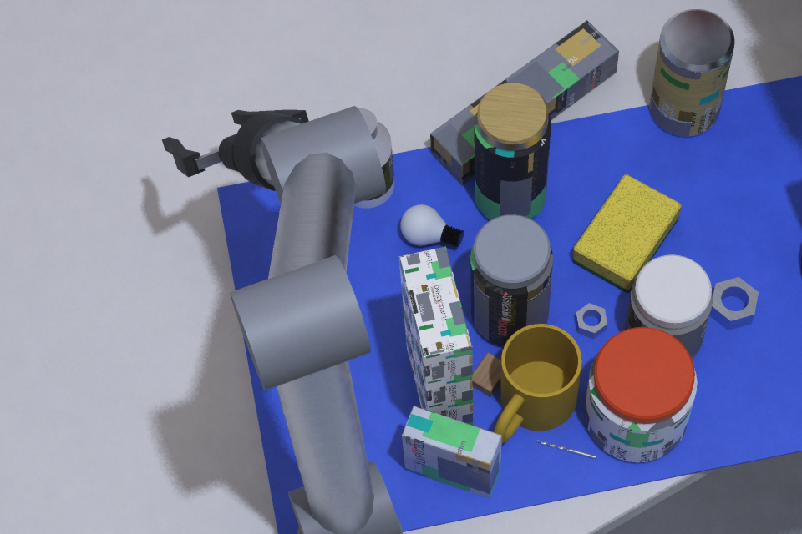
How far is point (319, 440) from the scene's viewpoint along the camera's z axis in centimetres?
131.4

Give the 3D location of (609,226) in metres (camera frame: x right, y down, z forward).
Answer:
(0.187, -0.036, 1.676)

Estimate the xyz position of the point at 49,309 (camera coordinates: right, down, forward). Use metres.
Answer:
(-0.320, 0.039, 1.695)

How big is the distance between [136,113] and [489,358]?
1.404 ft

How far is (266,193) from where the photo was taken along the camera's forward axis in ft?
5.697

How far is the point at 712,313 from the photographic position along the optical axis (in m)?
1.656

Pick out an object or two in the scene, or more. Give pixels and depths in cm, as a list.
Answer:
- nut (737,291): 166.1 cm

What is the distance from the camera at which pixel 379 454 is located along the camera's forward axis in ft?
5.308

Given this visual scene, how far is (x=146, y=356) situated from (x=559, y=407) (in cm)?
37.5

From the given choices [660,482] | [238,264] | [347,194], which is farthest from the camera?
[238,264]

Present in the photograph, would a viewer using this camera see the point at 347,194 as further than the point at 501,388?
No

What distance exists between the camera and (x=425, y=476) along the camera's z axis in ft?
5.261

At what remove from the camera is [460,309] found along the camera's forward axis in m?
1.471

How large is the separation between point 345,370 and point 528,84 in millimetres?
554

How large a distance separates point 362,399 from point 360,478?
246 millimetres

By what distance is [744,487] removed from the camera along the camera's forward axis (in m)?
2.450

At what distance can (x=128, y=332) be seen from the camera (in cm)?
168.2

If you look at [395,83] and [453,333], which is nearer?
[453,333]
